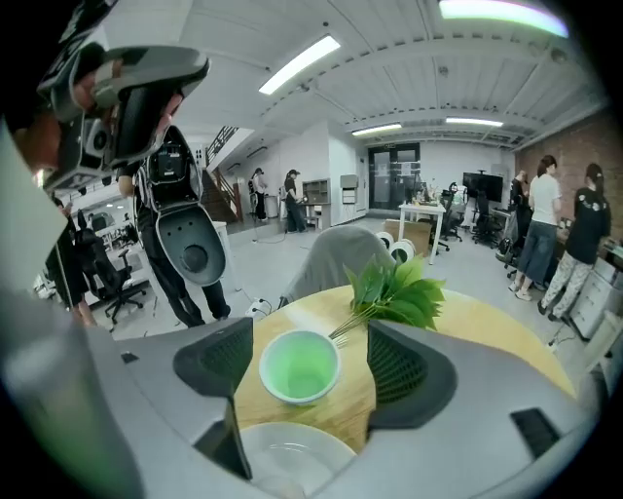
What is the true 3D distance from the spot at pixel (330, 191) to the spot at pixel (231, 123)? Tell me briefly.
Just about 283 cm.
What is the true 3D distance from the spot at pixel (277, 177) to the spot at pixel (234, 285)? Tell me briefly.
Just about 421 cm.
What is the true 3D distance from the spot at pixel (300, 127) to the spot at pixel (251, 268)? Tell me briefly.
Just about 394 cm.
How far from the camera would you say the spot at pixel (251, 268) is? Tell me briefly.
209 cm or so.
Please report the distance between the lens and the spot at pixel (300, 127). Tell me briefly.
342 cm or so.
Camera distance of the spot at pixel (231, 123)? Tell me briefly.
Close to 236 cm.
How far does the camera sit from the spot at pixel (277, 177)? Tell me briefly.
Roughly 468 cm from the viewpoint.
